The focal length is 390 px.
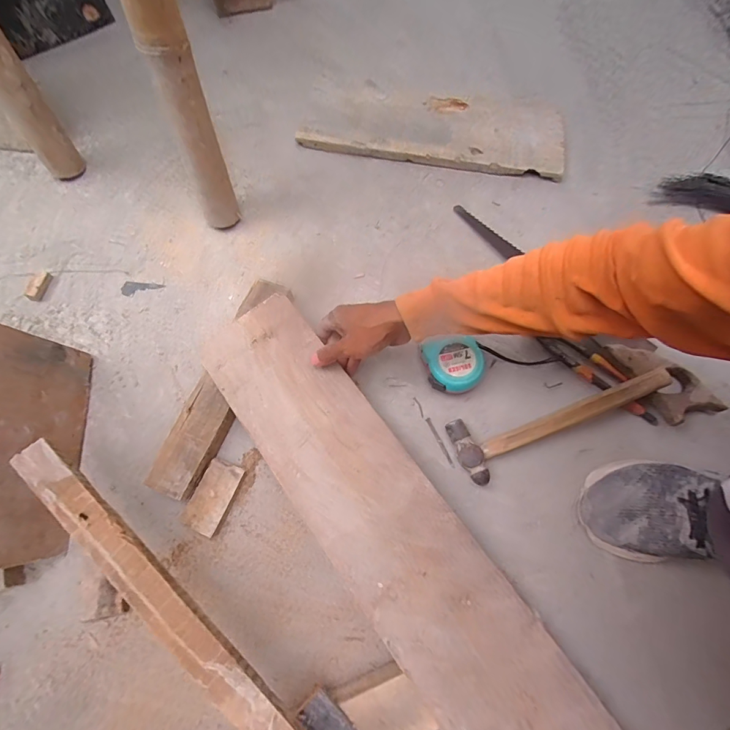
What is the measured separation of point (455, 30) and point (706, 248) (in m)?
0.90

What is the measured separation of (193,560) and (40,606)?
17.8 cm

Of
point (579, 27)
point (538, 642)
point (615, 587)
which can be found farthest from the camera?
point (579, 27)

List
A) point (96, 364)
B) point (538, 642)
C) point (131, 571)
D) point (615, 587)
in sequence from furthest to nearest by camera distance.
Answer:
point (96, 364), point (615, 587), point (538, 642), point (131, 571)

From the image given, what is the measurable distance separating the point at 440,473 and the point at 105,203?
2.293 feet

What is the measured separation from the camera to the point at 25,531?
0.43 metres

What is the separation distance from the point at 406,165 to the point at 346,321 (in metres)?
0.38

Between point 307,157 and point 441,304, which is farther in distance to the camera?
point 307,157

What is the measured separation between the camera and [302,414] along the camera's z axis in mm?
488

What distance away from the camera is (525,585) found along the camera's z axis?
1.544 ft

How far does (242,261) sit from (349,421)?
0.32m

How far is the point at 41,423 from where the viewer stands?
0.47m

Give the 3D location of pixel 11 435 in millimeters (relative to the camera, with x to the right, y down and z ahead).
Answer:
(-397, 79, 432)

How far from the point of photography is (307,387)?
0.50m

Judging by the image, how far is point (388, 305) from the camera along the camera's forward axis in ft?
1.43

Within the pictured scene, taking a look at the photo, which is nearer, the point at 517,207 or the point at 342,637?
the point at 342,637

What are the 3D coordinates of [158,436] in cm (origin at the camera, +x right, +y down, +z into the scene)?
(-28.4, 9.9, 53.0)

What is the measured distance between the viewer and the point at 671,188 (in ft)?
2.08

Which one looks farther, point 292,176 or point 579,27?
point 579,27

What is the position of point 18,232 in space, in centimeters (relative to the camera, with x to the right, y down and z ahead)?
(-56.4, -21.6, 62.8)

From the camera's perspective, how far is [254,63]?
76.1cm

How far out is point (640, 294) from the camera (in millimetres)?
323

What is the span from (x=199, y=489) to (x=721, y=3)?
1260 millimetres
